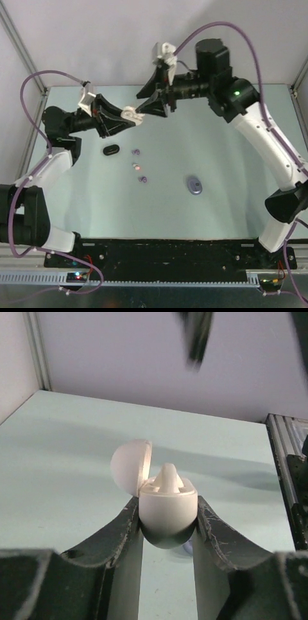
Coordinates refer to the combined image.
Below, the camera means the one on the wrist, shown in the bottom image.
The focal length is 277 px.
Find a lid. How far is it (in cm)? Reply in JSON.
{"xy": [131, 465], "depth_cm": 11.6}
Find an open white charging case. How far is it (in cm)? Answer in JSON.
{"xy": [168, 508], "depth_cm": 10.3}
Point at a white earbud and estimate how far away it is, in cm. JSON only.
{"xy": [167, 480], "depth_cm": 10.8}
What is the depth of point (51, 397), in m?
0.822
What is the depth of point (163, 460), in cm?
65.9
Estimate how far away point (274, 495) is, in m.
0.615
